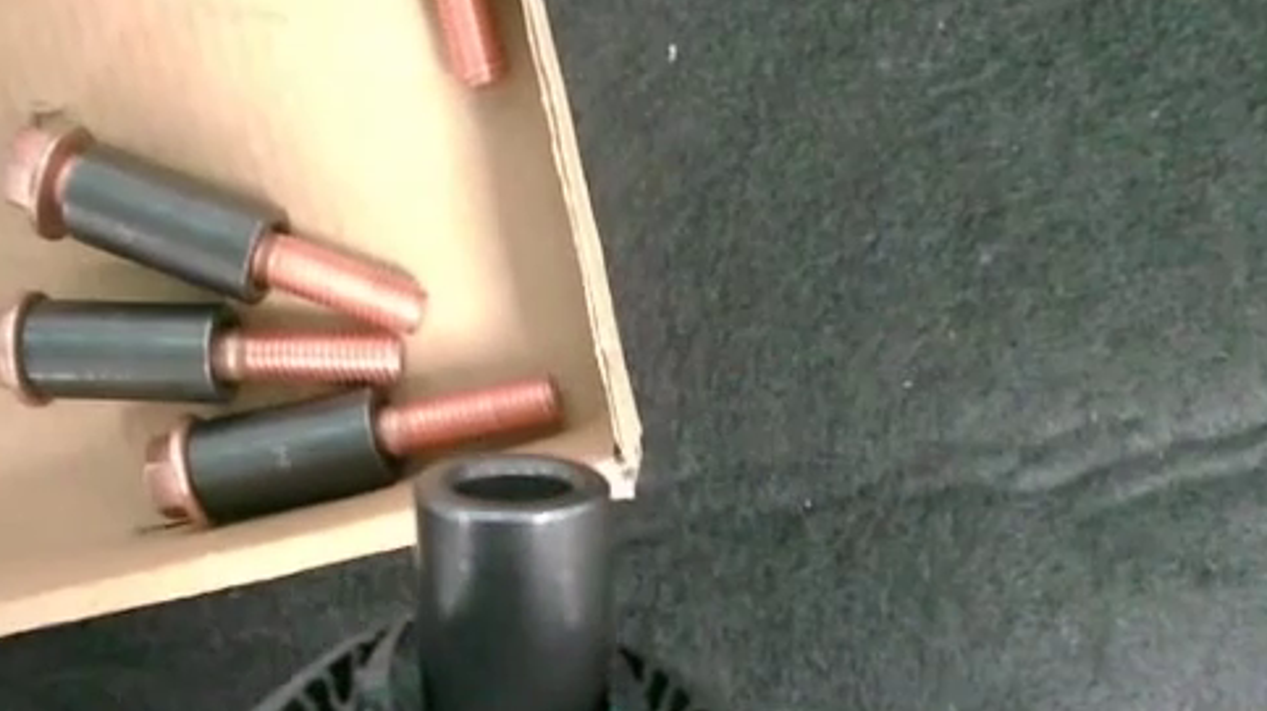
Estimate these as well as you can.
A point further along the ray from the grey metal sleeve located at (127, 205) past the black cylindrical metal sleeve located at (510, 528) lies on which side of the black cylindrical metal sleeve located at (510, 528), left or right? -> right
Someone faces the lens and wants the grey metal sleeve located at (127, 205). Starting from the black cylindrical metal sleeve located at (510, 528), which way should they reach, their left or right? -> right
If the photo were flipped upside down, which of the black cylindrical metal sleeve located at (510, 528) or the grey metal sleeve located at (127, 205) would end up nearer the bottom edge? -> the grey metal sleeve
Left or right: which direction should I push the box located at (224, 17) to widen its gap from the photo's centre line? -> left
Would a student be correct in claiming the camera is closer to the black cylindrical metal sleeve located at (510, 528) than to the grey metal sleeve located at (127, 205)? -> yes
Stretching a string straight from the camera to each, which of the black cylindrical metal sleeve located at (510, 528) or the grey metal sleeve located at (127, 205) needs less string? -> the black cylindrical metal sleeve
